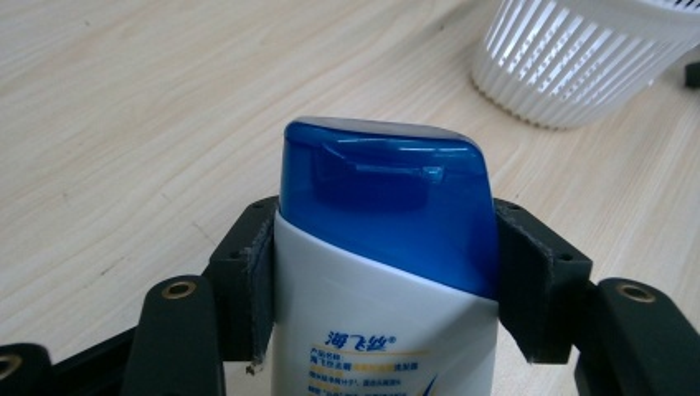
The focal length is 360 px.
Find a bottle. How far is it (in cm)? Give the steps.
Position in the image: (387, 249)
Opposite edges: (276, 256), (497, 259)
Span in the image = √((497 − 276)² + (259 − 256)²) = 221 px
True span ≈ 5.0 cm
Distance from the camera = focal length × true span / span in the image = 360 × 5.0 / 221 = 8.1 cm
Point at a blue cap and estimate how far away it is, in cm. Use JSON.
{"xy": [385, 193], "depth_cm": 7.4}
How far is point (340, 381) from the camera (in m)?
0.077
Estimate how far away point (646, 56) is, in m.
0.199
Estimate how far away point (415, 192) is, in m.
0.075
